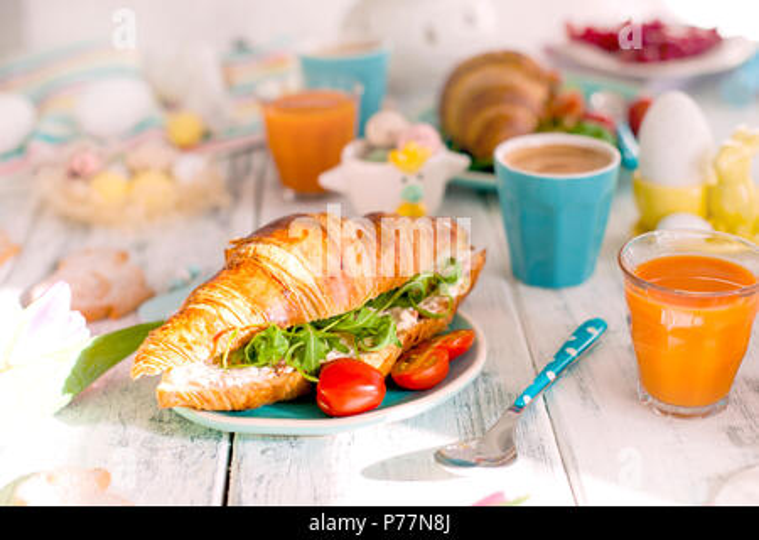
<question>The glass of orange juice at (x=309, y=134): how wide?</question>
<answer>about 77 millimeters</answer>
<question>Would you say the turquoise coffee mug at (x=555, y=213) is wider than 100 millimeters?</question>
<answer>no</answer>
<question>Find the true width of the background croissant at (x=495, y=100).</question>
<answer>about 87 millimeters</answer>
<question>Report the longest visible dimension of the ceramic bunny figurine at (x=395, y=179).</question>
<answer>about 99 millimeters</answer>
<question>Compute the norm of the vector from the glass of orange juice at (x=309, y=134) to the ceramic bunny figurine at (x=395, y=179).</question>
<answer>about 96 millimeters</answer>
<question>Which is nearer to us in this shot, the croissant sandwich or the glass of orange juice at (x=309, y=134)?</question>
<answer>the croissant sandwich</answer>
